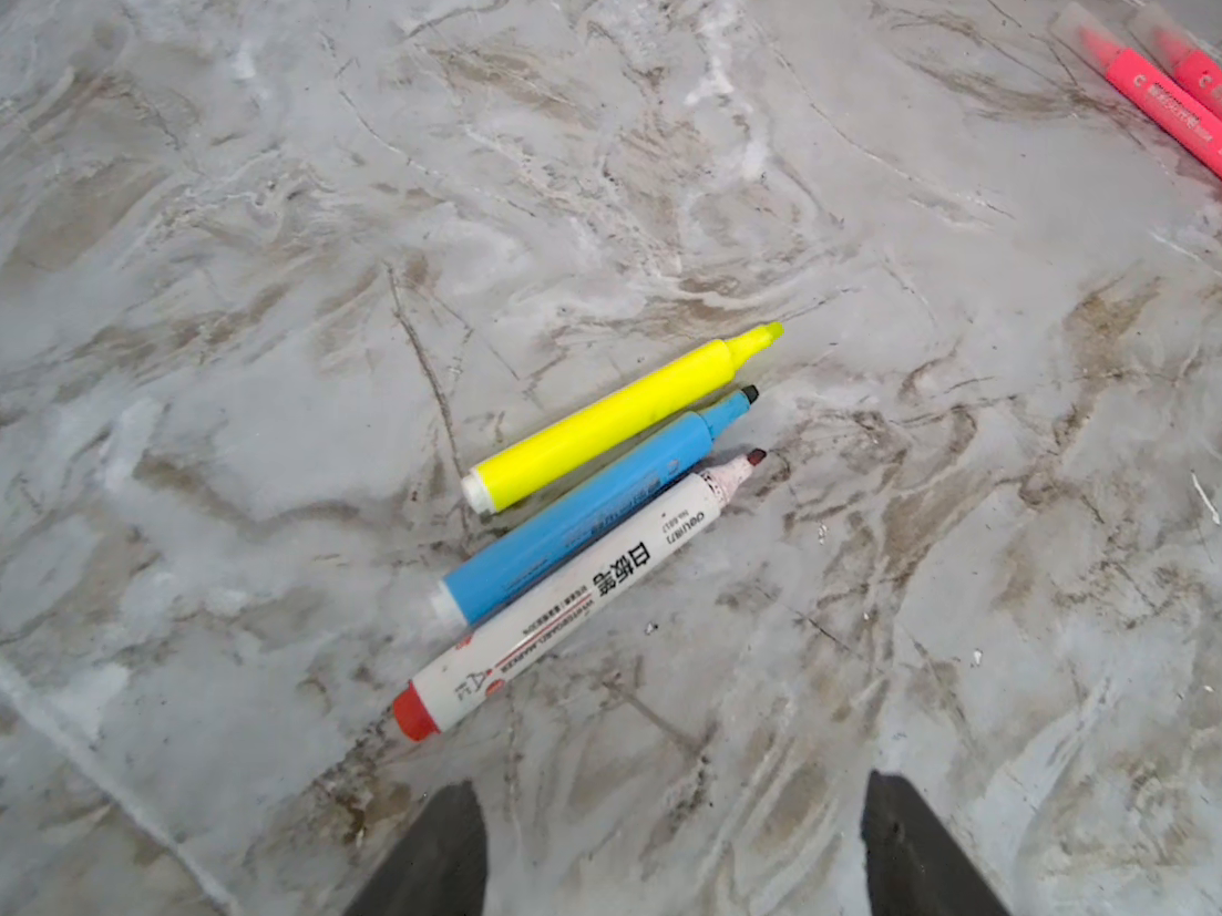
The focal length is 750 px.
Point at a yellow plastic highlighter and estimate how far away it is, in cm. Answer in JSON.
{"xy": [601, 426], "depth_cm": 24.3}
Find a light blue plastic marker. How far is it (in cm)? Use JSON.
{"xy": [512, 565], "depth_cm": 21.8}
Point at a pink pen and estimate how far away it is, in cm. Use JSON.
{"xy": [1162, 33], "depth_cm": 38.0}
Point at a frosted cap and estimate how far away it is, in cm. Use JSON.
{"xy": [1081, 29], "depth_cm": 37.8}
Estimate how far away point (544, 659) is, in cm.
22.0
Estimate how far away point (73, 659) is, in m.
0.206
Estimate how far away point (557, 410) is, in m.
0.257
